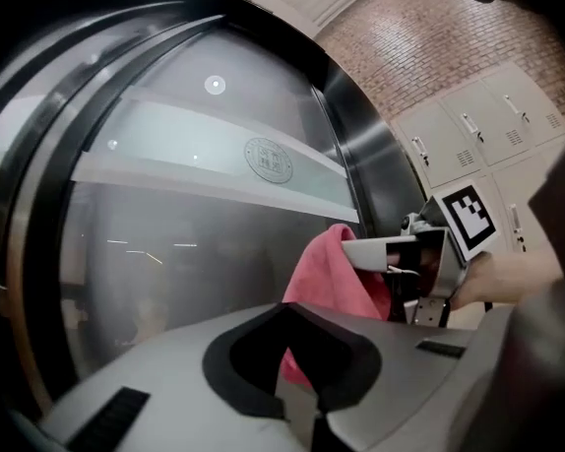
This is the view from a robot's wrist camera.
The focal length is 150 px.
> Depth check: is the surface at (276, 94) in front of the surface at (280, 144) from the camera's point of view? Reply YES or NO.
NO.
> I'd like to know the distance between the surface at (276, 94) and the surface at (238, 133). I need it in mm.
Around 337 millimetres.
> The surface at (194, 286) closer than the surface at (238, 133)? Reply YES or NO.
YES.
